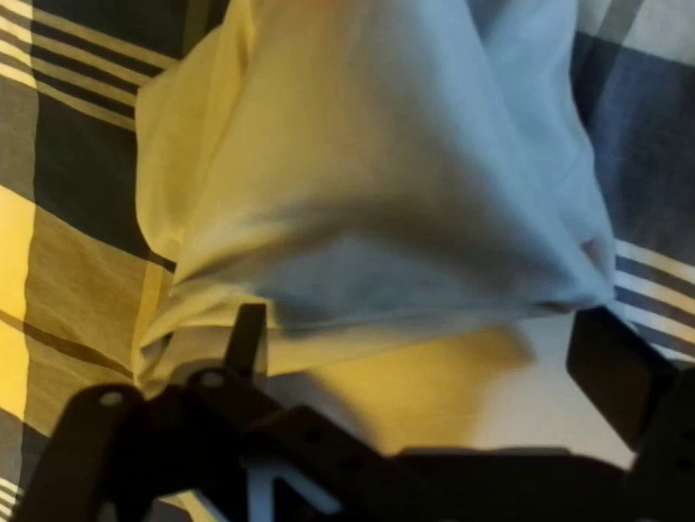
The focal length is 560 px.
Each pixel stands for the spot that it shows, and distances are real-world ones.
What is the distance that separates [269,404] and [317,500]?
2.7 cm

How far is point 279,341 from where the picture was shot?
19.1 centimetres

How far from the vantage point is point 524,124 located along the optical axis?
0.176 metres

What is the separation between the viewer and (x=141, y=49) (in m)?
0.239

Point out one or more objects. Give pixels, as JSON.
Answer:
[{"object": "bunched light-grey cloth pillowcase", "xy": [367, 157]}]

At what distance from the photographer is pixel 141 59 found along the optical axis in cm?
24.1

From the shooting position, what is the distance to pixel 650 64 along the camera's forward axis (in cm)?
18.2

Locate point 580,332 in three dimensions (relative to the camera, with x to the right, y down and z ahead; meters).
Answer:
(0.064, 0.020, 0.160)

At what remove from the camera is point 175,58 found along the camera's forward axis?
23.6 centimetres

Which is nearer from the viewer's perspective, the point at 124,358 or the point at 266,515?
the point at 266,515

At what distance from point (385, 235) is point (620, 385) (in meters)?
0.076

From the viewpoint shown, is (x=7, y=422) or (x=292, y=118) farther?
(x=7, y=422)

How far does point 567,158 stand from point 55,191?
24.0 centimetres

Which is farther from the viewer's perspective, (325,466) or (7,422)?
(7,422)

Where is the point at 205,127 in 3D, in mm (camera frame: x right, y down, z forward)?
(-52, -49, 204)

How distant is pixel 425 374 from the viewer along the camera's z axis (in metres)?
0.209

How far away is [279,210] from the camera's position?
180 millimetres

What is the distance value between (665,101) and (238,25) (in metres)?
0.139
